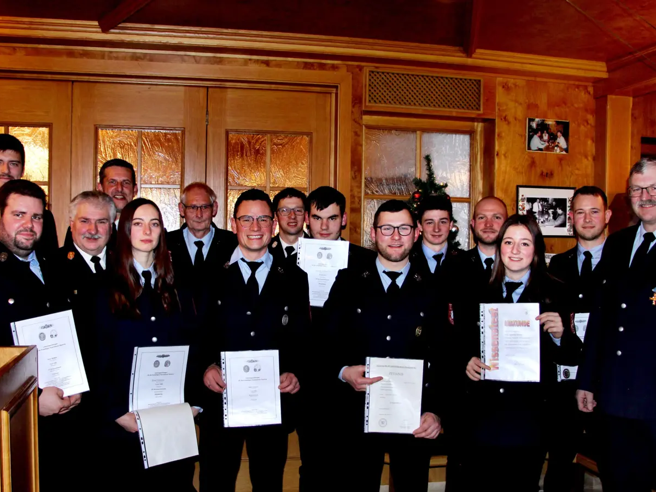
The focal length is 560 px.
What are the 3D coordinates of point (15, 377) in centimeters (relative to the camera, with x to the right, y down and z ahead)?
(-69, 29, 119)

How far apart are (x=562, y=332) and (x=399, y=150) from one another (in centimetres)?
318

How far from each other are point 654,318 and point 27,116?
15.2ft

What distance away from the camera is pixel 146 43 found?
14.7ft

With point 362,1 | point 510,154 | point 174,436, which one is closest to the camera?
point 174,436

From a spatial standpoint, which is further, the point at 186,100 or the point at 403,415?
the point at 186,100

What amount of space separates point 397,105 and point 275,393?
10.9 feet

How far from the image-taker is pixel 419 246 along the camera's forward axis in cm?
339

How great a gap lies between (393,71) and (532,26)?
118 centimetres

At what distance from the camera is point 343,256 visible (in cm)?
307

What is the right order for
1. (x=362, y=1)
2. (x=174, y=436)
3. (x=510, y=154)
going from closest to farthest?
(x=174, y=436)
(x=362, y=1)
(x=510, y=154)

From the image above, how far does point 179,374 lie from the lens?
2.31 meters

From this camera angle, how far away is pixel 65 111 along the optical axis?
456 cm

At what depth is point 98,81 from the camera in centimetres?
457

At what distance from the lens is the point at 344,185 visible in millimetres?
4924

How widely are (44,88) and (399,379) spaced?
3.90m

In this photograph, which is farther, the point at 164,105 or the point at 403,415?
the point at 164,105

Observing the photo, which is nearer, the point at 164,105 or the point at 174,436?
the point at 174,436

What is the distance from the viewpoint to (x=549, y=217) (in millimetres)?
5583

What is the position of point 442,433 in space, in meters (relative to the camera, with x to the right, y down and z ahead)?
(0.73, 1.19, 3.59)

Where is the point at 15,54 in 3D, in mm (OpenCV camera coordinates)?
(-2545, -1562, 4381)

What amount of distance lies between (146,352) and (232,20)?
307 cm

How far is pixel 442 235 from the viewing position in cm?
335
